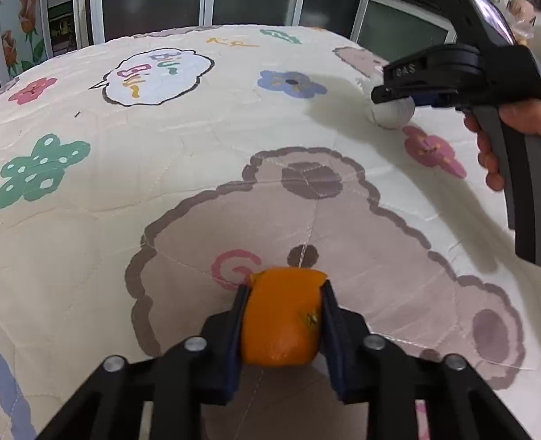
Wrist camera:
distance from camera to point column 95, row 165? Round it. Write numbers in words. Sixteen centimetres
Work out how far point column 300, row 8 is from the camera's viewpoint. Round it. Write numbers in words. One hundred five centimetres
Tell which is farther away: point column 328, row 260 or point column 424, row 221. Point column 424, row 221
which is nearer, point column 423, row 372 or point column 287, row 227 Point column 423, row 372
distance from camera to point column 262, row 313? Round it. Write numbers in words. Nine centimetres
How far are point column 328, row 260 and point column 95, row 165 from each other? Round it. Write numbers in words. Seventeen centimetres
